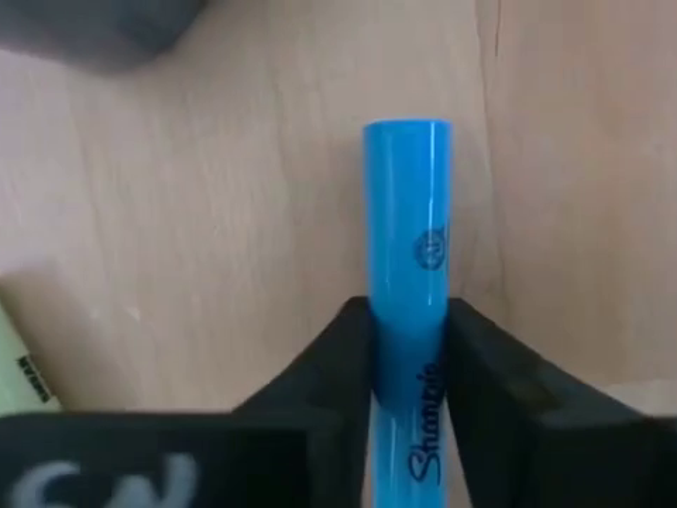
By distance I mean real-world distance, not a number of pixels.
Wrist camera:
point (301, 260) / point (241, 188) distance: 0.021 m
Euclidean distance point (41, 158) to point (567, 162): 0.116 m
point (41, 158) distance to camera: 0.103 m
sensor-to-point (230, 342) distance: 0.107 m
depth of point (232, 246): 0.104 m
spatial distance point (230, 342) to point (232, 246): 0.022 m
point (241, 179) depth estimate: 0.102 m
